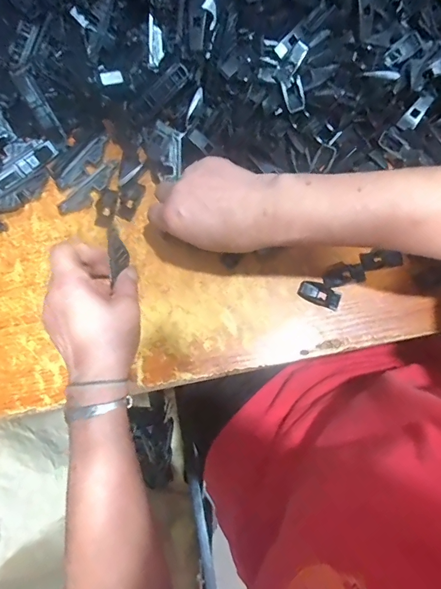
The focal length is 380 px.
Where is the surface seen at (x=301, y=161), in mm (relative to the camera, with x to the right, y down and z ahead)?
(82, -135, 383)

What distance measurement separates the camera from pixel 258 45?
36.3 cm

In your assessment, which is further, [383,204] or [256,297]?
[256,297]

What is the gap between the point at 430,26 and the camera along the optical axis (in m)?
0.422

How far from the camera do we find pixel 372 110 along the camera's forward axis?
38.2cm

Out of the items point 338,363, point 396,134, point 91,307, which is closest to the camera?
point 91,307

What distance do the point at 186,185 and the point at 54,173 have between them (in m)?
0.186

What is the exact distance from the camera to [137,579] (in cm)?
26.6

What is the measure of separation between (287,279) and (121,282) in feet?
0.545

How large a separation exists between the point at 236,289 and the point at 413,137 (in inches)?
9.54

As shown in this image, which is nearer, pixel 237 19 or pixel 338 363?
pixel 237 19

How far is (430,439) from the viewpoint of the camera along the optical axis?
0.828 feet

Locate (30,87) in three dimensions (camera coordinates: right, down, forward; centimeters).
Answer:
(-18.6, -20.2, 36.7)

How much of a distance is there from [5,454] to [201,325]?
0.553 metres

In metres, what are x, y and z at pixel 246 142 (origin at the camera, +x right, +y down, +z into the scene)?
(0.026, -0.154, 0.380)

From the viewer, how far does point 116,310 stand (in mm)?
314

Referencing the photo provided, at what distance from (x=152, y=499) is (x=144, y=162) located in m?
0.698

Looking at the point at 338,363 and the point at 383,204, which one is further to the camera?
the point at 338,363

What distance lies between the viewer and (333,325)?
14.91 inches

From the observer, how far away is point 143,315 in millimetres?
386

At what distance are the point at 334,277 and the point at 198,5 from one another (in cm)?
28.9

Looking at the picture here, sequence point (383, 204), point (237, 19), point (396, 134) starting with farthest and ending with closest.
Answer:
point (396, 134)
point (237, 19)
point (383, 204)

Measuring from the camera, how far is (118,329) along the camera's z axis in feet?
1.021
